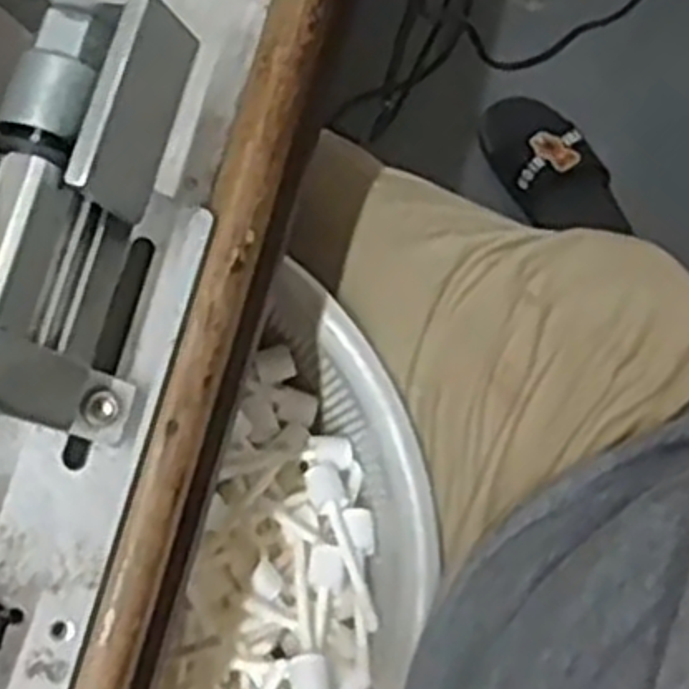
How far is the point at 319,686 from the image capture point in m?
0.536

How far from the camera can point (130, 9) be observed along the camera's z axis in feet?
0.978

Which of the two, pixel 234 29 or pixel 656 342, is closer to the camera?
pixel 234 29

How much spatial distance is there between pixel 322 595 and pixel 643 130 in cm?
76.8

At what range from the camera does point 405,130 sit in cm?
111.2

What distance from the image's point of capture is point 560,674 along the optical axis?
1.197ft

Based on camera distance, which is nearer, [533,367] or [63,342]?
[63,342]

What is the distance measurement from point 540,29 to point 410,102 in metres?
0.182

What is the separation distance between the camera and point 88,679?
35.7 cm

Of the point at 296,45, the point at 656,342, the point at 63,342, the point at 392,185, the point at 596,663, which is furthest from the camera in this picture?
the point at 392,185

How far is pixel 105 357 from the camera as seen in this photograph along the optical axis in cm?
35.1

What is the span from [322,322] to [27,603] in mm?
248

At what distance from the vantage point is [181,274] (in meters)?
0.369

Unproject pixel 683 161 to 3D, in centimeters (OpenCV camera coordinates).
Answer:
(34.8, -19.2, 118.3)

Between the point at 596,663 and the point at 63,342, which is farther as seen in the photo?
the point at 596,663

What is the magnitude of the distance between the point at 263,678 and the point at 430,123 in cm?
69.6

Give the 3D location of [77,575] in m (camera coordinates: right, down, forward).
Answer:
(-0.084, 0.071, 0.353)

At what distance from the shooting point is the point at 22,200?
0.284 metres

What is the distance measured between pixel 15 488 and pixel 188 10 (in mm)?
179

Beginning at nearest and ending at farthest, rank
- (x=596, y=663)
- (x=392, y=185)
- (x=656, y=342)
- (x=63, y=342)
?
(x=63, y=342) < (x=596, y=663) < (x=656, y=342) < (x=392, y=185)

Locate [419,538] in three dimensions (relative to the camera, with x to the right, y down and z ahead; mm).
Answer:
(34, 91, 563)

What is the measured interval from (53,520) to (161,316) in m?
0.072

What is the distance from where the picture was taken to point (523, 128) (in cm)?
111.6
